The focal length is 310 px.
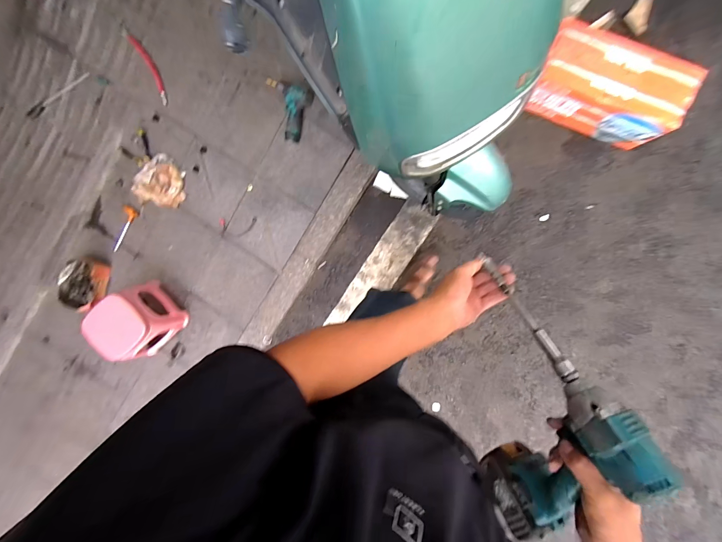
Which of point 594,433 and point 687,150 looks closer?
point 594,433

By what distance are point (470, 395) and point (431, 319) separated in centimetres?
103.4

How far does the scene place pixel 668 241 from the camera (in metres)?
1.174

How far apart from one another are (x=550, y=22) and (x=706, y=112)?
1190 mm

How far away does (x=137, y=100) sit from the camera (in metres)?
1.258

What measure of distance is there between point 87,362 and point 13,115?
1098 millimetres

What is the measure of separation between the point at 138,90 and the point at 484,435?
196.5cm

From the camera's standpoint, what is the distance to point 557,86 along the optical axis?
1.020 meters

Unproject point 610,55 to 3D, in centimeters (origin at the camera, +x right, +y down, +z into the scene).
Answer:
(75.8, -65.4, 95.5)

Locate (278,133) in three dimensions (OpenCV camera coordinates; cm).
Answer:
(-32.3, -53.7, 123.0)

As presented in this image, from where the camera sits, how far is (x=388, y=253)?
4.179 feet

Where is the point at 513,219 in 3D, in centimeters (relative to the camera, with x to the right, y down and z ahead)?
(59.3, -20.2, 122.9)

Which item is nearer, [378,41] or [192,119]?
[378,41]

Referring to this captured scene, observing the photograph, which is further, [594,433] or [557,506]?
[557,506]

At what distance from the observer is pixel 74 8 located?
1.227m

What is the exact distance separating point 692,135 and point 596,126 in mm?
335

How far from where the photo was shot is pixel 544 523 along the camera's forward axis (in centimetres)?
41.8

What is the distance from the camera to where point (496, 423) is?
1.280 metres

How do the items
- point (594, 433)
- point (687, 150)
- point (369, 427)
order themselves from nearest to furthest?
point (369, 427) < point (594, 433) < point (687, 150)

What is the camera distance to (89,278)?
1.330 meters

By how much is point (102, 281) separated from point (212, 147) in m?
0.744

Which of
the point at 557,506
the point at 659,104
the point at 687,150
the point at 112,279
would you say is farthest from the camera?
the point at 112,279

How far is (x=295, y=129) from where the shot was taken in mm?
1196
